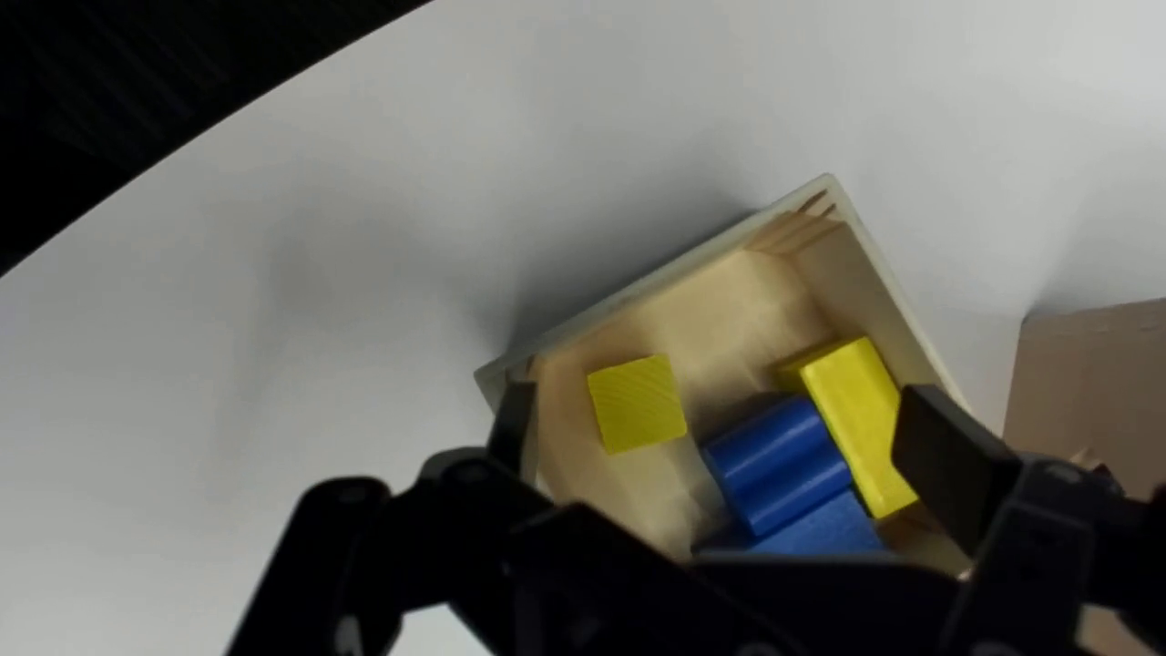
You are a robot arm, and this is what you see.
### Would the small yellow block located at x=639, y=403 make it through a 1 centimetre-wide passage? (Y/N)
N

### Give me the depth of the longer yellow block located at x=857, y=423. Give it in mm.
Around 235 millimetres.

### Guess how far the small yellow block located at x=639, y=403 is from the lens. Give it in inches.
I'd say 9.4 inches.

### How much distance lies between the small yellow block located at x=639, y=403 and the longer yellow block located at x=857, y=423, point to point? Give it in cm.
7.7 centimetres

